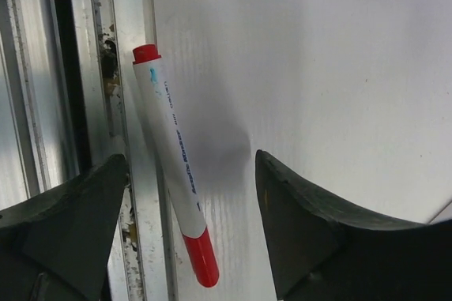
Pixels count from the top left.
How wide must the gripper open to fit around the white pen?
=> 12 millimetres
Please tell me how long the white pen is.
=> 122 millimetres
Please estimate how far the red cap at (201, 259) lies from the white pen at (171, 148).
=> 58 millimetres
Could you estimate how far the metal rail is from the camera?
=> 141 millimetres
